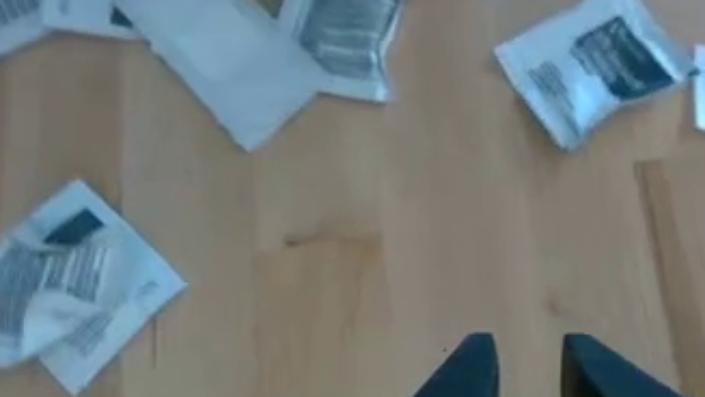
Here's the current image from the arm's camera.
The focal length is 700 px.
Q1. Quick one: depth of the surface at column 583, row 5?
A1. 25.4cm

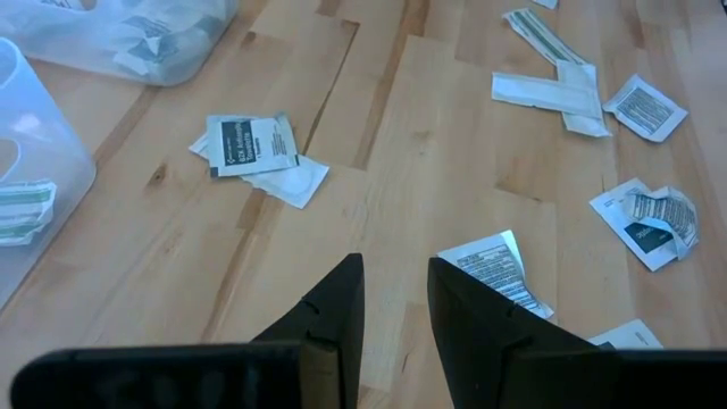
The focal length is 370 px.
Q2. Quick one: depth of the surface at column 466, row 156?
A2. 26.4cm

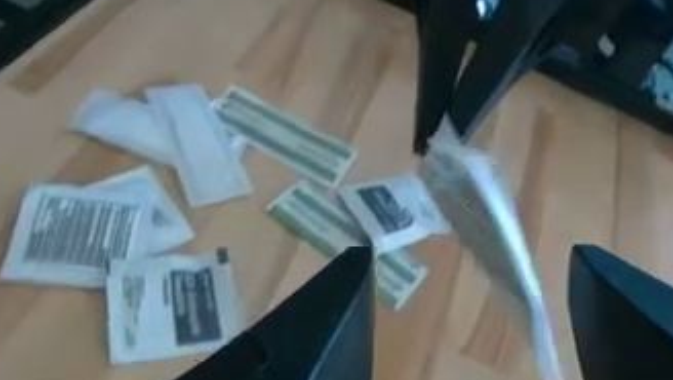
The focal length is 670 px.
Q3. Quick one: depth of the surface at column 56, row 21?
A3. 41.6cm

